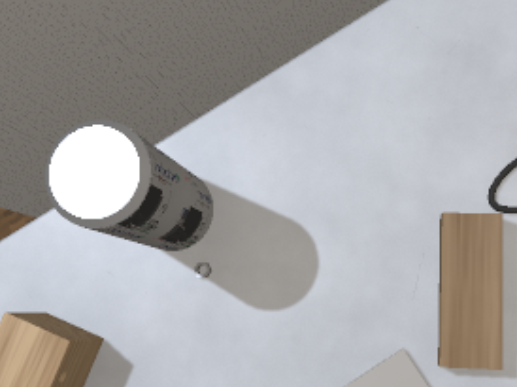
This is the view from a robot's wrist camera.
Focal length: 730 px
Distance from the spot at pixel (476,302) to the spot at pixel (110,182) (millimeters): 222
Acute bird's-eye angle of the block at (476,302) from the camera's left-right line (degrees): 87
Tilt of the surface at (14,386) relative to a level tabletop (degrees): 0
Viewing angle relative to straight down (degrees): 14
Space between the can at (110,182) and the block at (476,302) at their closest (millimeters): 144
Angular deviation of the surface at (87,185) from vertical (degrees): 90
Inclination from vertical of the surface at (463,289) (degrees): 90
